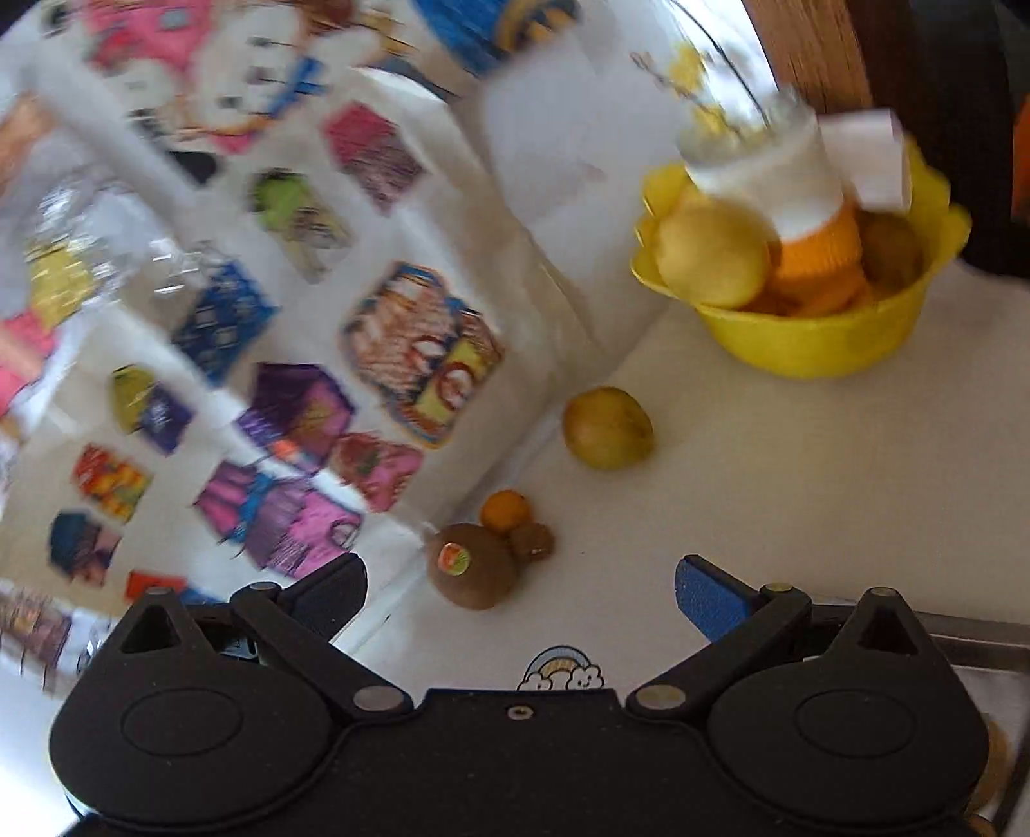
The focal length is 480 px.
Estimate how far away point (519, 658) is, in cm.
28.7
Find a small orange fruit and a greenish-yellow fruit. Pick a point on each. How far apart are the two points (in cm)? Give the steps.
Small orange fruit: at (506, 510), depth ≈ 32.0 cm
Greenish-yellow fruit: at (609, 427), depth ≈ 29.0 cm
Gap across the image ≈ 8.4 cm
Depth gap = 32.0 − 29.0 = 3.0 cm
Straight-line distance = √(gap across the image² + depth gap²) = √(8.4² + 3.0²) = 8.9 cm
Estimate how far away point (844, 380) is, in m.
0.256
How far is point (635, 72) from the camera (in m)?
0.251
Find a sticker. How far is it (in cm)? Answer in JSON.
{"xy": [454, 558], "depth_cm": 29.6}
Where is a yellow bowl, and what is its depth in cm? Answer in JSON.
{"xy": [805, 335], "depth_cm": 20.8}
